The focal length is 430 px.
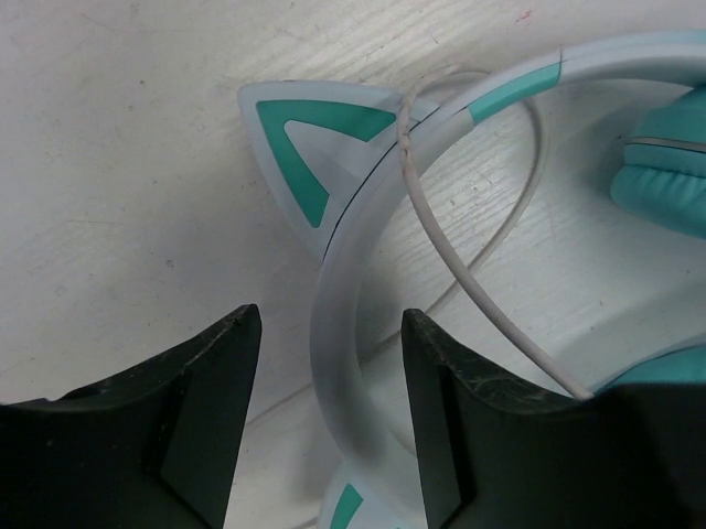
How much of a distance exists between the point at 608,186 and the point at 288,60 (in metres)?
0.12

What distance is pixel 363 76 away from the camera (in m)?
0.14

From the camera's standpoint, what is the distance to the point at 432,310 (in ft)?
0.53

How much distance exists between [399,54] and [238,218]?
0.07 metres

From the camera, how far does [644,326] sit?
16.8 centimetres

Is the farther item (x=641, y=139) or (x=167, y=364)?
(x=641, y=139)

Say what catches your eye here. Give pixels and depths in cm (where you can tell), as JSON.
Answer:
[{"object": "headband", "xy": [344, 265], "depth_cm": 13.4}, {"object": "cable", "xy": [469, 276]}, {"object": "cat ear", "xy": [308, 138], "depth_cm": 13.7}]

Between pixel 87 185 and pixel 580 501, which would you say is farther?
pixel 87 185

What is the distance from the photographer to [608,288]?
0.16 m

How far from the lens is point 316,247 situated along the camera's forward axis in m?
0.15

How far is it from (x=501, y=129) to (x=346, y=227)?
0.06m

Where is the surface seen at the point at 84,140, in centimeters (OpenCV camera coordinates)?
(-8.3, -4.1, 13.7)

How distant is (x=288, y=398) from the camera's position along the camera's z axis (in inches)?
6.70

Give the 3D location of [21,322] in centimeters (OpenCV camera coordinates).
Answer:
(-11.7, 1.9, 15.5)

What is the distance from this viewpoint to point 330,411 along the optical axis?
14.9 centimetres

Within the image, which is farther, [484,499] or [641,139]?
[641,139]

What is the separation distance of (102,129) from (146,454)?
0.11 meters

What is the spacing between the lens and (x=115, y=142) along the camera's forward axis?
0.452 feet
